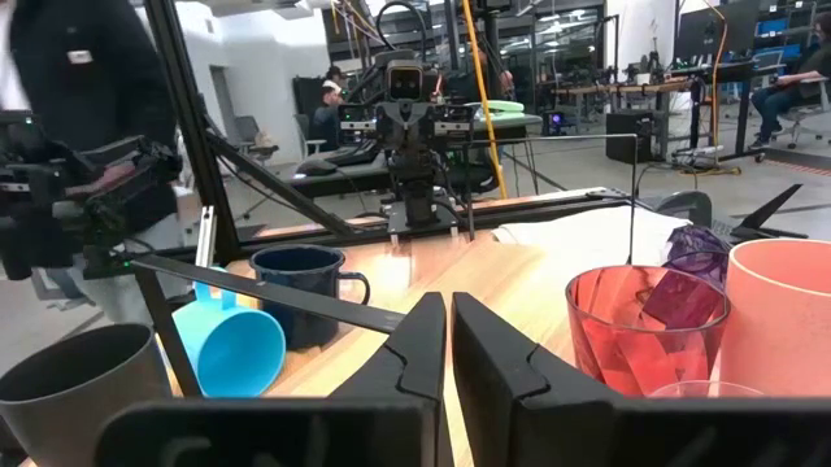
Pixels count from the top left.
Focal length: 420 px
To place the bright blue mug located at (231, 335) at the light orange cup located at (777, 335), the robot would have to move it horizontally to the right in the image.
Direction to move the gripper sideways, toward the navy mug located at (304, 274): left.
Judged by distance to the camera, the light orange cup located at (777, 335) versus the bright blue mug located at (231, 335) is closer.
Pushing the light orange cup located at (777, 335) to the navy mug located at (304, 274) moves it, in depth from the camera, farther
